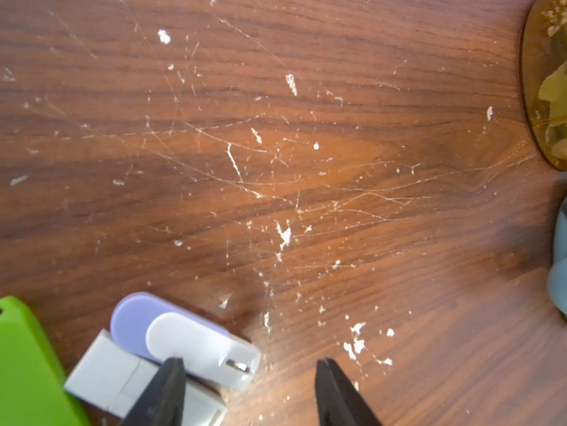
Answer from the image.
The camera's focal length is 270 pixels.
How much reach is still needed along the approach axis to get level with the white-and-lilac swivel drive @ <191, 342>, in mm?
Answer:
Approx. 5 millimeters
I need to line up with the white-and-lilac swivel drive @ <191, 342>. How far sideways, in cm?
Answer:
2.2 centimeters to the left
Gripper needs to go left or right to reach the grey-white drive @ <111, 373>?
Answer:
Left
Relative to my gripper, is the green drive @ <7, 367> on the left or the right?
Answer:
Left
